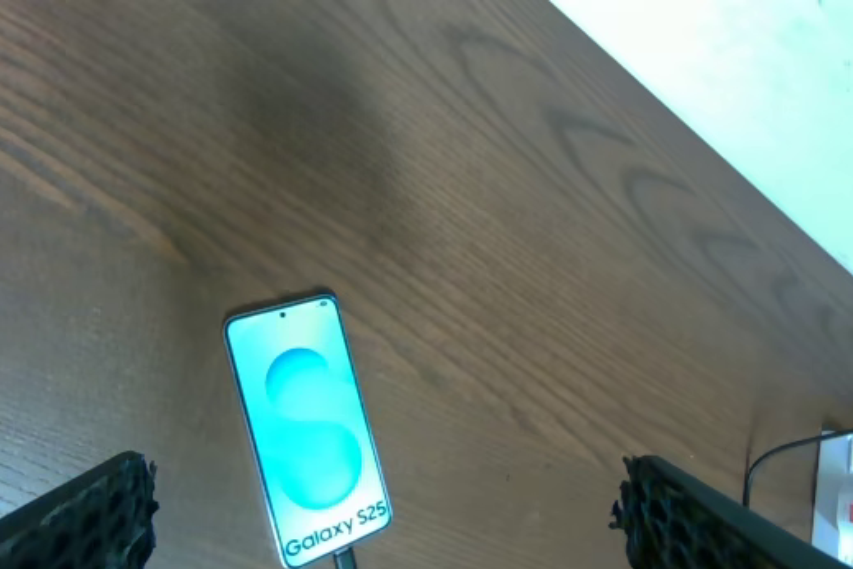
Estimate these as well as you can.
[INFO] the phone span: 0.146 metres.
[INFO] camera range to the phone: 0.308 metres.
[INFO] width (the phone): 0.069 metres.
